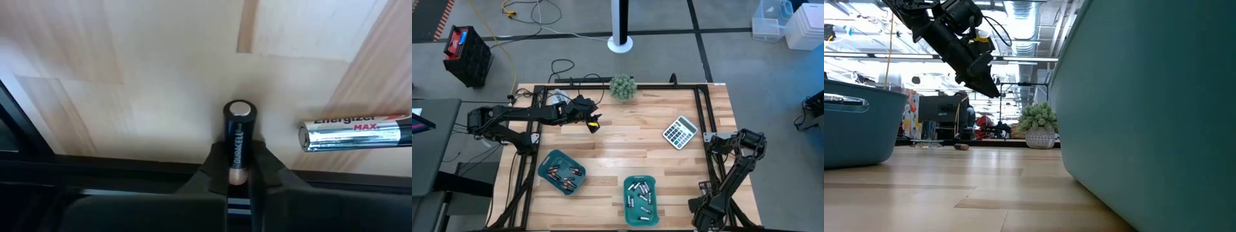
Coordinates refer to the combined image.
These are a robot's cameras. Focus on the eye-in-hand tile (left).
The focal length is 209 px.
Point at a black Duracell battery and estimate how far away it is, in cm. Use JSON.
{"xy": [238, 143], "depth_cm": 8.7}
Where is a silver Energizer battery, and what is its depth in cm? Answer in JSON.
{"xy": [354, 131], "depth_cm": 8.2}
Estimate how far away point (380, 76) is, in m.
0.07
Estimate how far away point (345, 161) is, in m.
0.11
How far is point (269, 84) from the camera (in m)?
0.08
